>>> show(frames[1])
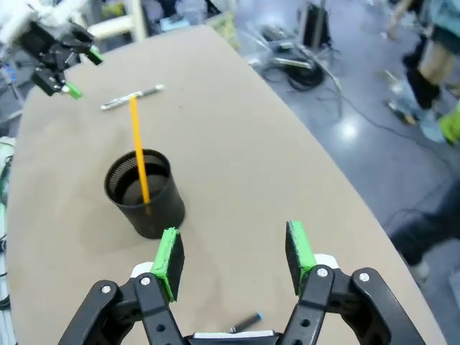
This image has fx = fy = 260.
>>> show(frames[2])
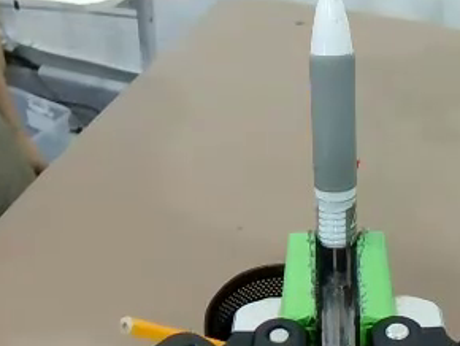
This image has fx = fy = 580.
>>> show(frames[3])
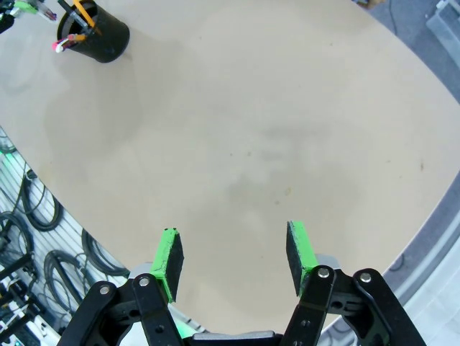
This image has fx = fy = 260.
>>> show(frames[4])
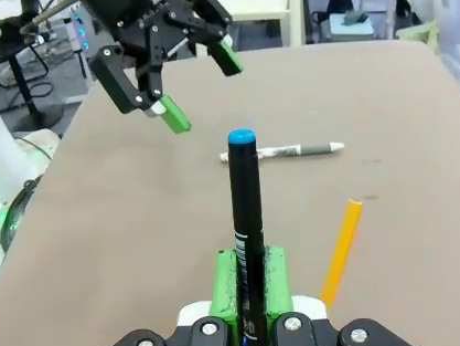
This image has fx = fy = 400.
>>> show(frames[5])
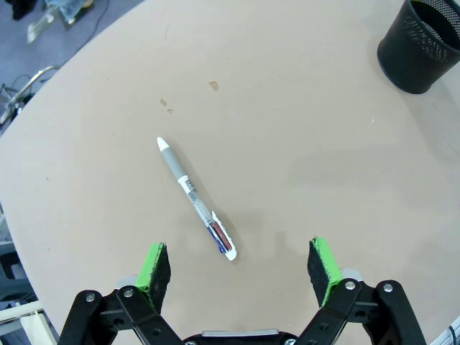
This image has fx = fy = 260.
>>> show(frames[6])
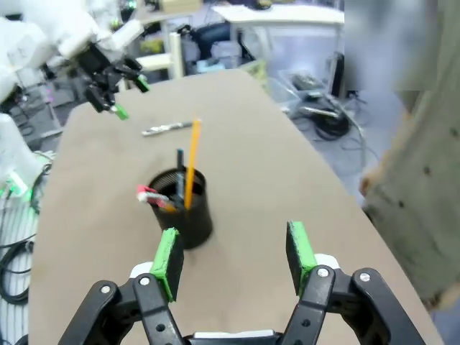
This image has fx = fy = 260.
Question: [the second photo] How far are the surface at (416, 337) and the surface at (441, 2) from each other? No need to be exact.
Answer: Approximately 1.79 m.

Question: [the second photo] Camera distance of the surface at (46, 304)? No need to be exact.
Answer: Depth: 0.42 m.

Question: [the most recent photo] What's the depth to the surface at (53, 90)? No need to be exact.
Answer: About 2.28 m from the camera.

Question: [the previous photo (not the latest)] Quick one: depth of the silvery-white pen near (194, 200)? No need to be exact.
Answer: It's 0.24 m away.

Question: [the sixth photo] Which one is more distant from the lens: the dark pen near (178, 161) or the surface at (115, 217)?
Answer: The more distant is the surface at (115, 217).

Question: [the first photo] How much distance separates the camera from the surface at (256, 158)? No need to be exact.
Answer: Its depth is about 0.41 m.

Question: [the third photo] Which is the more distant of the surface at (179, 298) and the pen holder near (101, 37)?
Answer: The more distant is the surface at (179, 298).

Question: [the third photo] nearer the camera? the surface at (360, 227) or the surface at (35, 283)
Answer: The surface at (360, 227), I think.

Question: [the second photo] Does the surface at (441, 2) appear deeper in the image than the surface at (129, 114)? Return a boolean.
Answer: true

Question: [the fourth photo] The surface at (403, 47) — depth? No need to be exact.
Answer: Roughly 0.61 m from the viewpoint.

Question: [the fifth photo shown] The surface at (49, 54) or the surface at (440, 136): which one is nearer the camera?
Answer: the surface at (440, 136)

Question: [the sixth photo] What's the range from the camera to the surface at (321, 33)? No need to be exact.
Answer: Roughly 4.05 m.

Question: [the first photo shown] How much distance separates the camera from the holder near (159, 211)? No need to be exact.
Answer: 0.29 m, roughly.

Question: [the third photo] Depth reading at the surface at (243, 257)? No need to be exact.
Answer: It's 0.40 m away.

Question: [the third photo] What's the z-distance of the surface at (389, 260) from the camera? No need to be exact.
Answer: About 0.37 m from the camera.

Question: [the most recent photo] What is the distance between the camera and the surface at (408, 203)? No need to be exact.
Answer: Approximately 0.44 m.

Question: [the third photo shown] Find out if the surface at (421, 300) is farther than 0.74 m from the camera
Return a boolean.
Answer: true

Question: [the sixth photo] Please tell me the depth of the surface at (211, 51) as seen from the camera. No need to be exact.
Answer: 2.69 m from the camera.

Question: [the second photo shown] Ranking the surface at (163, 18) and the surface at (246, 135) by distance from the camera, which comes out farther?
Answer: The surface at (163, 18), by depth.

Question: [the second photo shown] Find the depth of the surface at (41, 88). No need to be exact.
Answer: The surface at (41, 88) sits about 2.41 m away.

